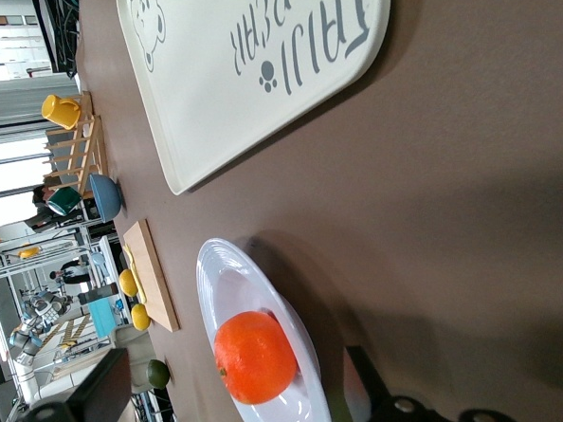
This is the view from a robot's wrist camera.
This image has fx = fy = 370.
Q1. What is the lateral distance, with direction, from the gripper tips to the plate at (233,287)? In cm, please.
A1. It's 1.5 centimetres left.

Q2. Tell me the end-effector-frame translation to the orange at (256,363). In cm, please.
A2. The fingertips need to go 0.7 centimetres right, 6.6 centimetres down and 11.3 centimetres forward.

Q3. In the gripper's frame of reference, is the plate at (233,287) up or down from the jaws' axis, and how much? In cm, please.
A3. The up/down move of the end effector in its own frame that lines it up with the plate at (233,287) is 2.9 centimetres down.

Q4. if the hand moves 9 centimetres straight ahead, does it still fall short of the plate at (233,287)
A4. yes

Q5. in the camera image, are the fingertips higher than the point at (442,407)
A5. Yes.

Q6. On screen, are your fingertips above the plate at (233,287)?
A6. No.

